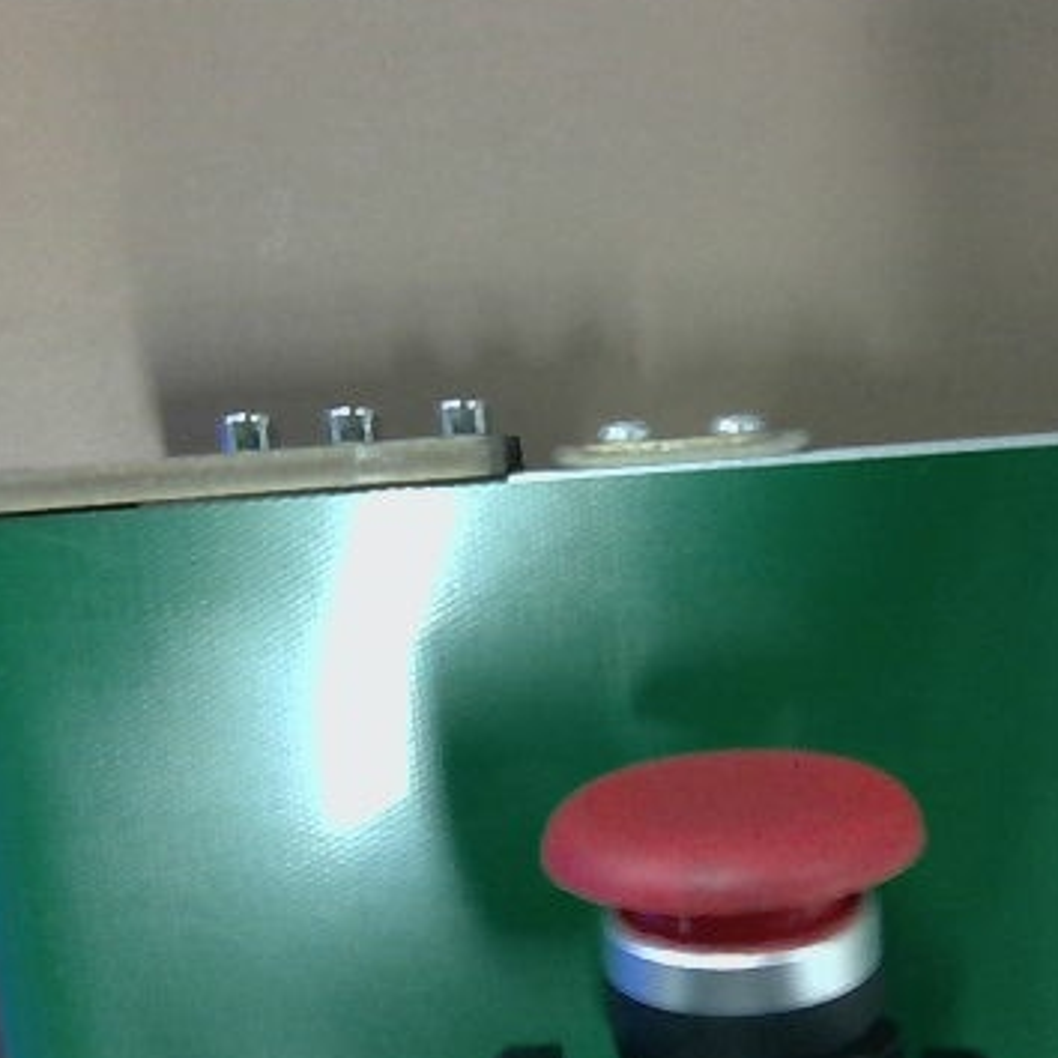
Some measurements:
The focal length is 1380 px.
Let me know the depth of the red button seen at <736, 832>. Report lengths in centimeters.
The camera is 15.4 cm from the red button seen at <736, 832>.

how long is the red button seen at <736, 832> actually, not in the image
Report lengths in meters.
I'd guess 0.043 m.

